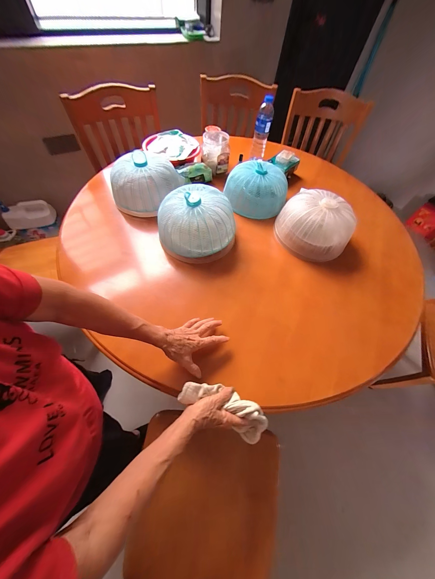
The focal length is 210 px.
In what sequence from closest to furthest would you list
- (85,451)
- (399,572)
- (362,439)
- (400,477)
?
(85,451)
(399,572)
(400,477)
(362,439)

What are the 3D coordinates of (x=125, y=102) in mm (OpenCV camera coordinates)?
(-448, -913, 1021)

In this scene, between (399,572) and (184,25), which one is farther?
(184,25)

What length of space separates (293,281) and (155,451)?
20.93 inches

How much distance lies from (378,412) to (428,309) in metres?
0.766

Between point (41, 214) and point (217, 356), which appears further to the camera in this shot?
point (41, 214)

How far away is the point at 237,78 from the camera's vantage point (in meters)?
1.127

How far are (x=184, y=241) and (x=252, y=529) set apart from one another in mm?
863

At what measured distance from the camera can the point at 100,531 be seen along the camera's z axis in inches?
10.23

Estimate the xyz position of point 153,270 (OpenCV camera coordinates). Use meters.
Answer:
(-0.680, -0.206, 2.223)

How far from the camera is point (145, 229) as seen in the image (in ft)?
2.578

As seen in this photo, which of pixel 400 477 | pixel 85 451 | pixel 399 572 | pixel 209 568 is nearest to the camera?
pixel 85 451

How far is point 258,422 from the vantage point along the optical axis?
1.453 feet

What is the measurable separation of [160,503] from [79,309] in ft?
2.320

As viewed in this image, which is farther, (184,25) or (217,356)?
(184,25)

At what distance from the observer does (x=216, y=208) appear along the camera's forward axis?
1.960 ft

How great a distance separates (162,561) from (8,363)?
759 millimetres

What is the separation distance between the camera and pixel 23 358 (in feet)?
0.822

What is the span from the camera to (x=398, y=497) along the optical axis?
111.1 centimetres

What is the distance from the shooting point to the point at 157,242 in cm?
199.8

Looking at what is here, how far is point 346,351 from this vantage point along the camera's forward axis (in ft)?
1.760

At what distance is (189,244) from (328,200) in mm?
442

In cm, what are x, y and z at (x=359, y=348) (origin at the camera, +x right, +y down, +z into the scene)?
(36.6, 15.1, 54.1)
